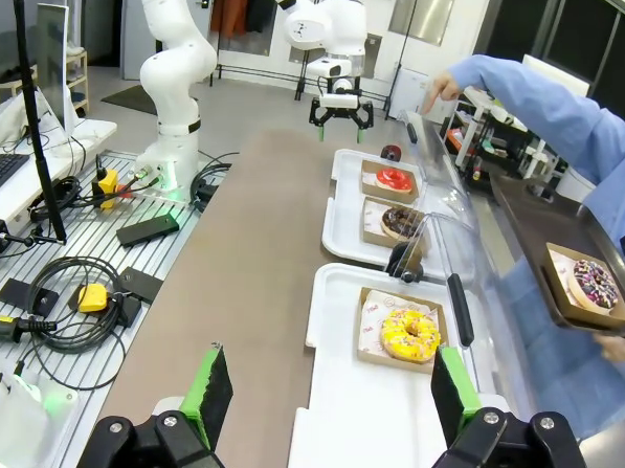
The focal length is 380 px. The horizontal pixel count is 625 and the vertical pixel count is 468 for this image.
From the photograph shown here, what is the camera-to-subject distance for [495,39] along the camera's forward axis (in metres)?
3.48

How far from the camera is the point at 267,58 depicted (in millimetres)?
4032

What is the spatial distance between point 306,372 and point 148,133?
3.01 metres

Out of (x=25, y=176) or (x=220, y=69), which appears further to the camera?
(x=220, y=69)

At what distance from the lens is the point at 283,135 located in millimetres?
1105

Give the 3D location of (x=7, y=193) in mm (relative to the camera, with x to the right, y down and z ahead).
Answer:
(-832, -121, 795)

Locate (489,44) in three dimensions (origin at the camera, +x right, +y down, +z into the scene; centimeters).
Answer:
(195.0, -211.6, 352.8)

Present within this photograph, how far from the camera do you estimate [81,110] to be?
116.89 inches

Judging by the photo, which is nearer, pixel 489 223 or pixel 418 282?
pixel 418 282

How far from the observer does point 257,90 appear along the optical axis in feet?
13.20

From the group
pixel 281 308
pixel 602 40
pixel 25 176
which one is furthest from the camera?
pixel 602 40

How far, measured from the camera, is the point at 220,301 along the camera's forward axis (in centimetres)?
57.3

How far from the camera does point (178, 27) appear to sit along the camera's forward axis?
74.5 cm

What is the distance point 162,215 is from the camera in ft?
3.07

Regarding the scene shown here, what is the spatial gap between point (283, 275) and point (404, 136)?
329.2 centimetres

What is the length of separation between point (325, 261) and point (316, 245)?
0.05 meters

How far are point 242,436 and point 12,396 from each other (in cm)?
33.2

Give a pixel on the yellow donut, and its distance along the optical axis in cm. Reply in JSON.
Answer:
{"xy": [411, 334], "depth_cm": 54.8}
